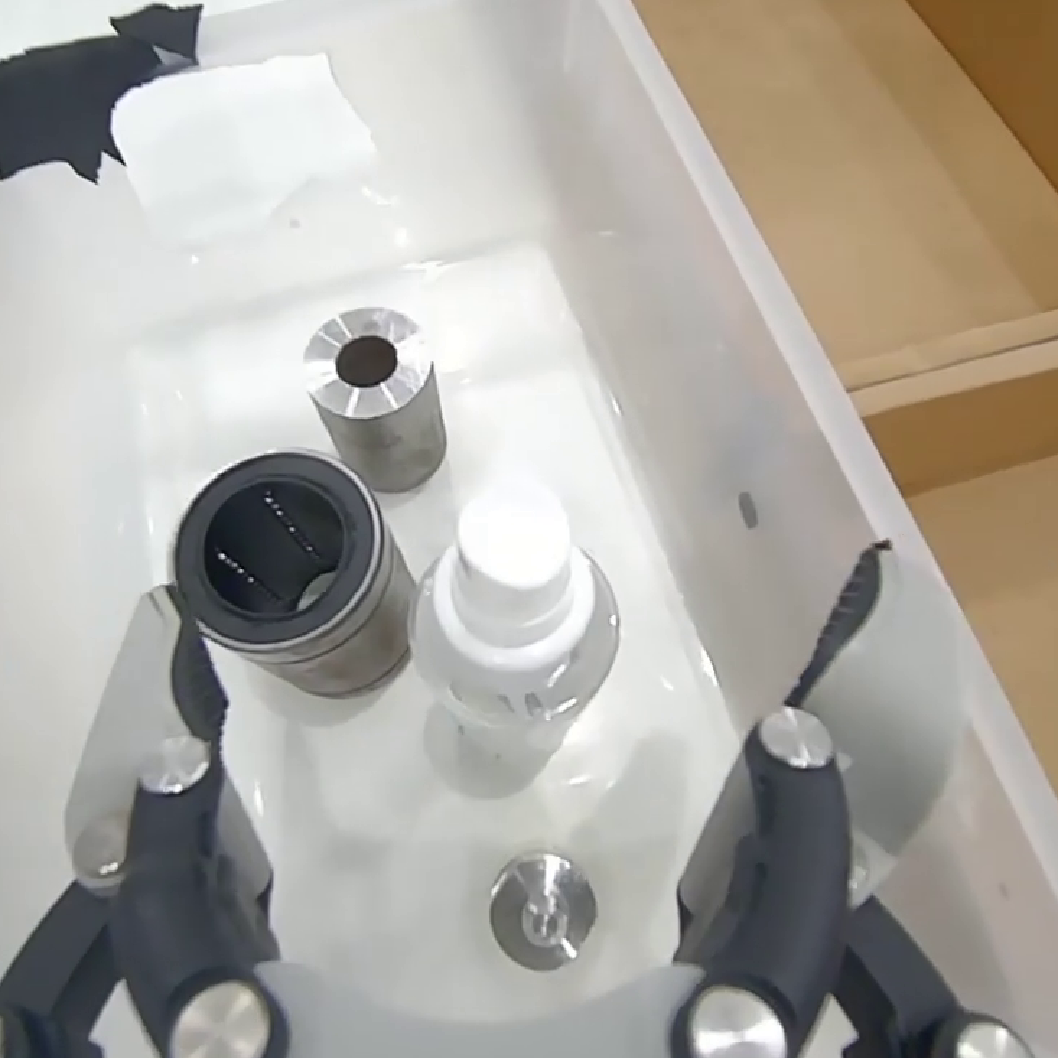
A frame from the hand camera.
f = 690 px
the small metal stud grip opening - 2.4 cm
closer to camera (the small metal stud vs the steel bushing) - The small metal stud
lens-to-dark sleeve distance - 21.1 cm
